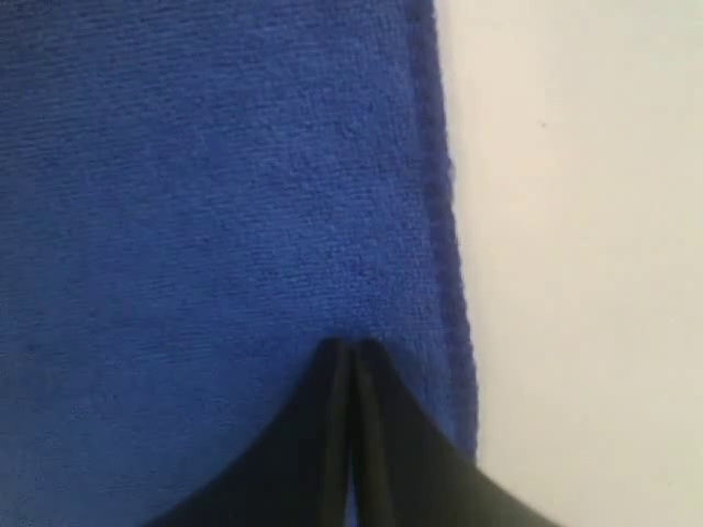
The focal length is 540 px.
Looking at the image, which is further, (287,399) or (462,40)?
(287,399)

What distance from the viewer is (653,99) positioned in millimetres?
100

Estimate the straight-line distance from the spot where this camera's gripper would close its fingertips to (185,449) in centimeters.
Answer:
3.9

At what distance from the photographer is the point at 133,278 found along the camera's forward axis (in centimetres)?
11.2

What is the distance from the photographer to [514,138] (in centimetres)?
10.3

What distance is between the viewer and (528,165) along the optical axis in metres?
0.104

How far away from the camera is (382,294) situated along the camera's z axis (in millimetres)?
112

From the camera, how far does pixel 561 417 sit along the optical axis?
0.396 ft

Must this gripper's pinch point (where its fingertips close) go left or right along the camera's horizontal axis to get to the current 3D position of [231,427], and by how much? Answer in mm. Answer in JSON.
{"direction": "left", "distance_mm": 26}

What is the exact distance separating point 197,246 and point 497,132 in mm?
63

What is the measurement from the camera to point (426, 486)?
0.067 meters

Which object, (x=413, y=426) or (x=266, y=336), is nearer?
(x=413, y=426)

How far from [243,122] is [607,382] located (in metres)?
0.093

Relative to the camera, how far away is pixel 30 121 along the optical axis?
10.4 cm

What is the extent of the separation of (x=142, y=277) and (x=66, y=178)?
0.079ft

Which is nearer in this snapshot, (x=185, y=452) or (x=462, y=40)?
(x=462, y=40)

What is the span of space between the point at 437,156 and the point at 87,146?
67 millimetres

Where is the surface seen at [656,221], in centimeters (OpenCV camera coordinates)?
(5.9, -0.4, 10.6)

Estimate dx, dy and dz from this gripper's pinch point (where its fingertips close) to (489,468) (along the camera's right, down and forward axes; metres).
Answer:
(0.032, 0.020, 0.004)

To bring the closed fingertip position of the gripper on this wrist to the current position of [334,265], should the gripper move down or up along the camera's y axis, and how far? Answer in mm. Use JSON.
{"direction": "up", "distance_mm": 27}

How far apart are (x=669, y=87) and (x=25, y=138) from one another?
121 mm

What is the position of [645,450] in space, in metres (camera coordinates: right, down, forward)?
(0.066, 0.047, 0.122)

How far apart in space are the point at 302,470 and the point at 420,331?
5.0 cm

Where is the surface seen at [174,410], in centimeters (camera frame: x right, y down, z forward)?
(-3.9, 3.7, 11.9)

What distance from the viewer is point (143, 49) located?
3.93 inches
